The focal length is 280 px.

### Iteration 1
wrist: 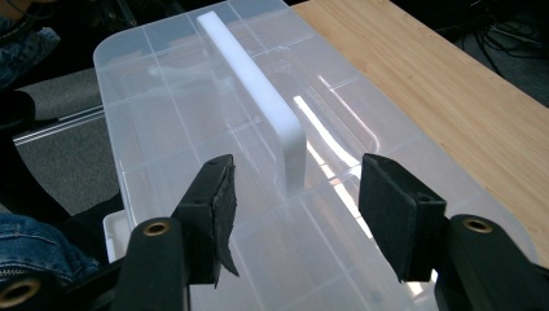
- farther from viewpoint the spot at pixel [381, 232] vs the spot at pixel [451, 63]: spot at pixel [451, 63]
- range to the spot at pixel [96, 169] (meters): 1.204
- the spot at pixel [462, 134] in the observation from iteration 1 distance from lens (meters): 0.396

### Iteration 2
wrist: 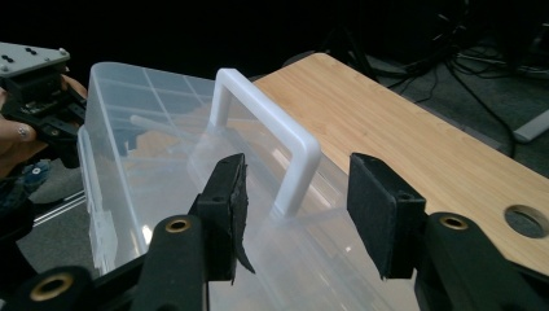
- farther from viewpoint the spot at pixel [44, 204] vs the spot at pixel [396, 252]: spot at pixel [44, 204]
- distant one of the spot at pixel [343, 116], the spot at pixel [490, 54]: spot at pixel [490, 54]

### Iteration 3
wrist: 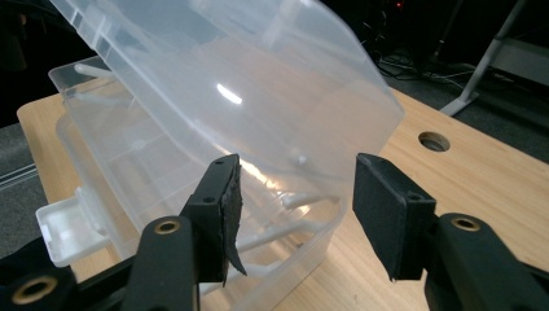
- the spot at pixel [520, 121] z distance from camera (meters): 1.563
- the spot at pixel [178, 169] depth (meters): 0.409
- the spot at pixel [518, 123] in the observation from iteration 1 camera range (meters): 0.403
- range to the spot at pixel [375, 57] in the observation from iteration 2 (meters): 1.686
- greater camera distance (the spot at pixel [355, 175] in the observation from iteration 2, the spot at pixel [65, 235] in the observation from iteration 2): spot at pixel [65, 235] in the observation from iteration 2
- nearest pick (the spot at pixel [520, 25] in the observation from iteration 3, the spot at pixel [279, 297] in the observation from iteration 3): spot at pixel [279, 297] in the observation from iteration 3
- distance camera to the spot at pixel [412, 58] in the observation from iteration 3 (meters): 1.927
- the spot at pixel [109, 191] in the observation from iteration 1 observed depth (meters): 1.146
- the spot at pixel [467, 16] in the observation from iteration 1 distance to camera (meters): 1.454
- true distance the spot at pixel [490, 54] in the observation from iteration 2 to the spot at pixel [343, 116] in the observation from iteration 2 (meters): 1.718
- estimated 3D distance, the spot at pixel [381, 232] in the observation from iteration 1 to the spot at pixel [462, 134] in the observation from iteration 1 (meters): 0.391
